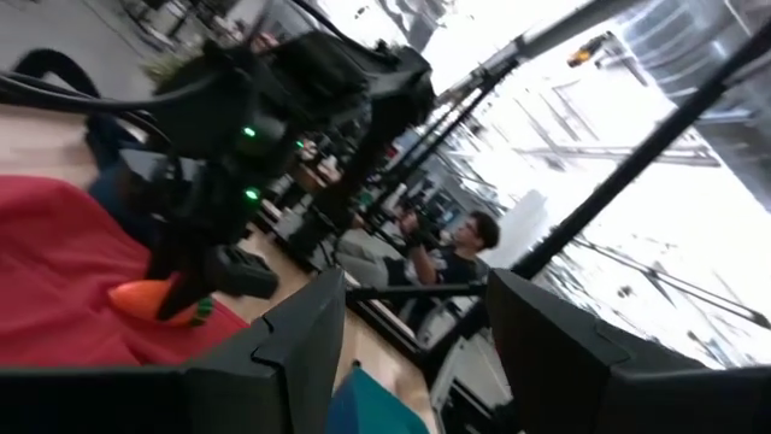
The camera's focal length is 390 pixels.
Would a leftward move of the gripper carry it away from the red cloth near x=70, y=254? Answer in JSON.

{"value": false}

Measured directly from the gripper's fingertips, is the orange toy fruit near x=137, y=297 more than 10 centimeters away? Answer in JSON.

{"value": true}

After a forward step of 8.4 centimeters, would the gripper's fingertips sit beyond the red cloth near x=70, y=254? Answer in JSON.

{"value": false}

